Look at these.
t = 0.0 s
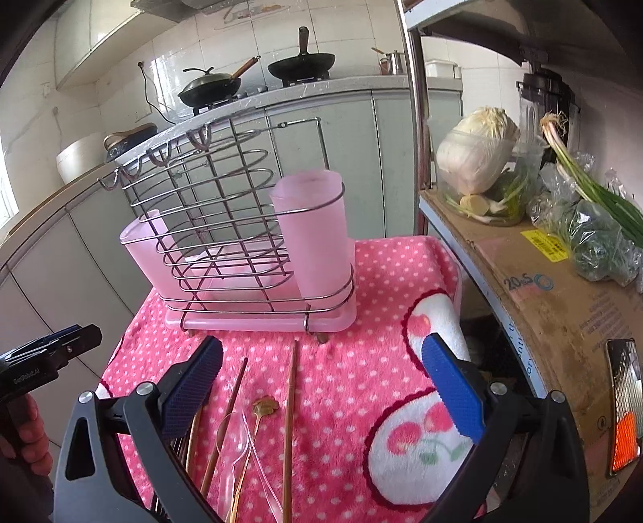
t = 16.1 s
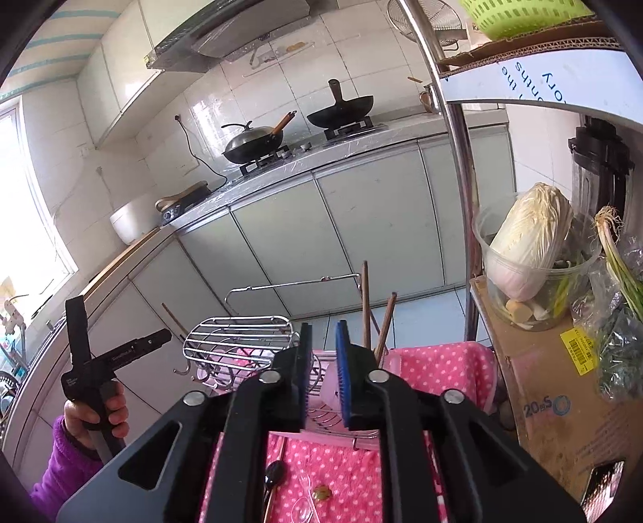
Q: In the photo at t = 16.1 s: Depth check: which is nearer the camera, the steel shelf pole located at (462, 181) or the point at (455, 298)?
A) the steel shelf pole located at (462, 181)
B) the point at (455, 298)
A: A) the steel shelf pole located at (462, 181)
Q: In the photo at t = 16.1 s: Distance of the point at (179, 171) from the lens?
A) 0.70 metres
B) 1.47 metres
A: B) 1.47 metres
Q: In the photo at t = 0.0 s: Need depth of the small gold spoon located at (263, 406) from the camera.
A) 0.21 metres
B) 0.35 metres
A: A) 0.21 metres
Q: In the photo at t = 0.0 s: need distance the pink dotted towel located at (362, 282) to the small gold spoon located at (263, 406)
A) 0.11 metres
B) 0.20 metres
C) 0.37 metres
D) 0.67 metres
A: B) 0.20 metres
